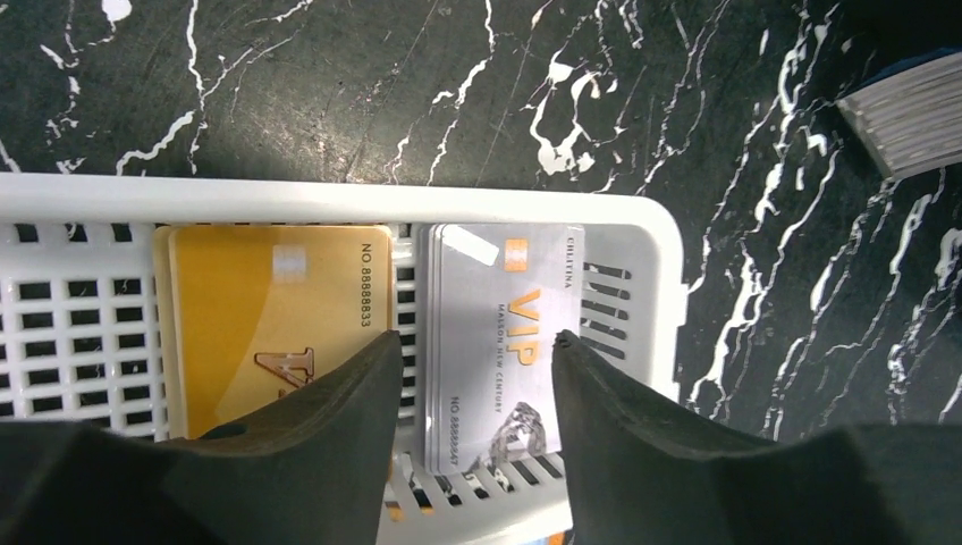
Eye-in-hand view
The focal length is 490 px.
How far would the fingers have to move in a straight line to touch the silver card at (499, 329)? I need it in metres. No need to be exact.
0.02 m
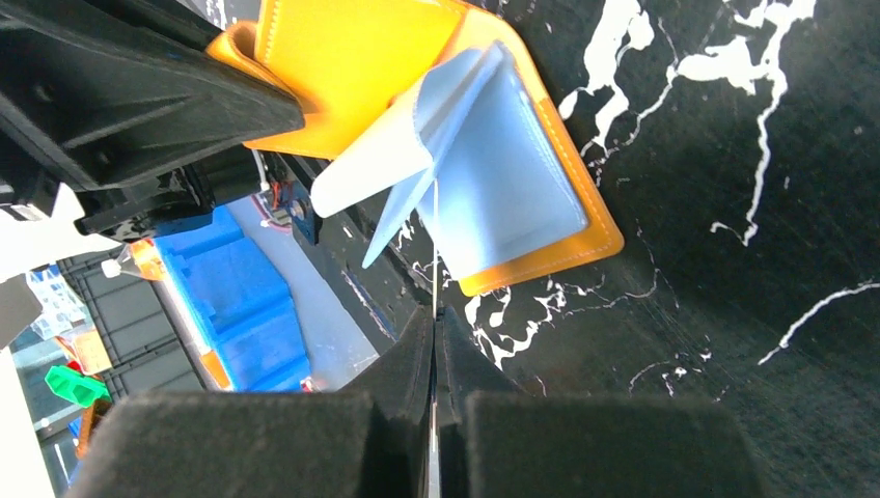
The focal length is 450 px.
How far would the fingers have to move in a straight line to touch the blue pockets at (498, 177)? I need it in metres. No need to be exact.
0.06 m
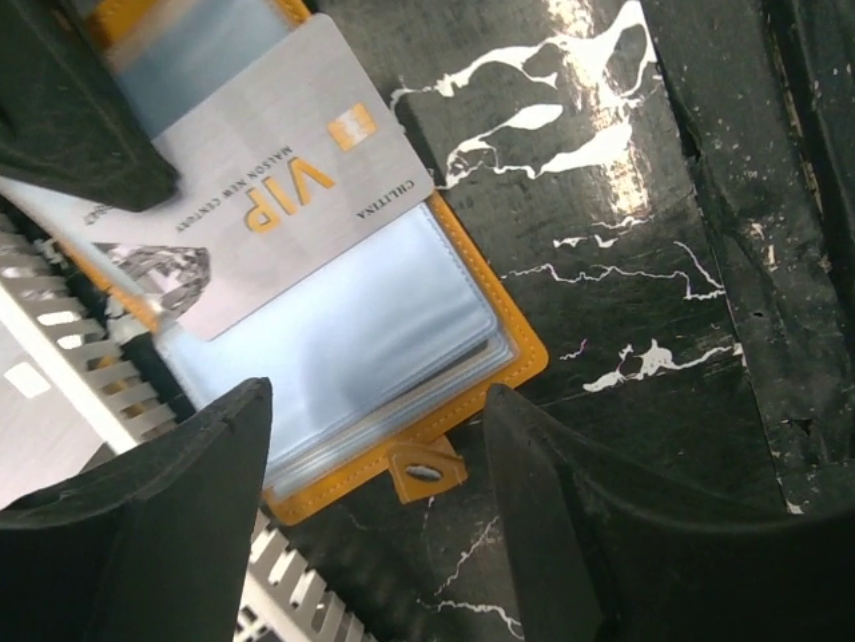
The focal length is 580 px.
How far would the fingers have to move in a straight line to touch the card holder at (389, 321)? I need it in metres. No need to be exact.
0.03 m
